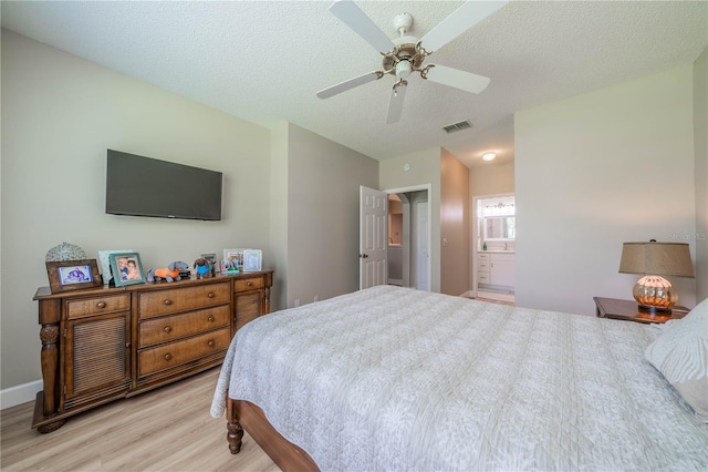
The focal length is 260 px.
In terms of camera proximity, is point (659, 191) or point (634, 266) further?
point (659, 191)

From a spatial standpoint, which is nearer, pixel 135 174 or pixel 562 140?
pixel 135 174

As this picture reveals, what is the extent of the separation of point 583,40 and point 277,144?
10.1ft

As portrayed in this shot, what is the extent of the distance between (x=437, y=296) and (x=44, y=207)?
3103 mm

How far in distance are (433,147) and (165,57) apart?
3445 millimetres

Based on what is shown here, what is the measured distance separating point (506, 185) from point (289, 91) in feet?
14.0

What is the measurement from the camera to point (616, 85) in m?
2.42

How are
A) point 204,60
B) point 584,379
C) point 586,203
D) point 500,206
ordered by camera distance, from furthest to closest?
1. point 500,206
2. point 586,203
3. point 204,60
4. point 584,379

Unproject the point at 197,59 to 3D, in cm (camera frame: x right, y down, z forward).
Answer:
(-128, -144, 210)

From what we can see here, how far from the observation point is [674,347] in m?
0.86

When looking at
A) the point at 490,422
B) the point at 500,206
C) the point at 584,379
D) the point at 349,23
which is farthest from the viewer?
the point at 500,206

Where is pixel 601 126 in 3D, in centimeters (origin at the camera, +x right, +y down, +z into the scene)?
(239, -106, 249)

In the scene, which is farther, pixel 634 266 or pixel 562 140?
pixel 562 140

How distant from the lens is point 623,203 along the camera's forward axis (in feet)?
7.86

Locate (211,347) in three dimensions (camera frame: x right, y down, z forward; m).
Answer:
(-1.30, 1.02, 2.35)

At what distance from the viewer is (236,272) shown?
2650mm

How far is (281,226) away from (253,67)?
5.66ft

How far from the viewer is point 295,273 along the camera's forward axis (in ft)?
10.8

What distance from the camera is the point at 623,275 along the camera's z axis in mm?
2393

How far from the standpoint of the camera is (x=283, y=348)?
1158 mm

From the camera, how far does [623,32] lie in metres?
1.81

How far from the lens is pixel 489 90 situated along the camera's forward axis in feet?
8.24

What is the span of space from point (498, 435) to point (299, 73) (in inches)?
105
